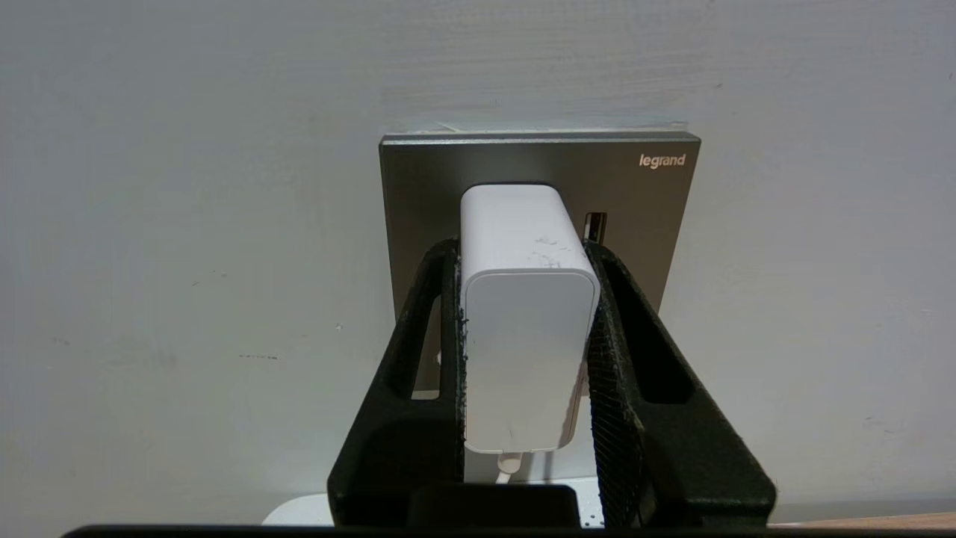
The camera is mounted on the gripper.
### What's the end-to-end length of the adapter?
7 centimeters

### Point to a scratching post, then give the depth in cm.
scratching post not found

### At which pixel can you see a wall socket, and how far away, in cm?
(650, 195), 14 centimeters

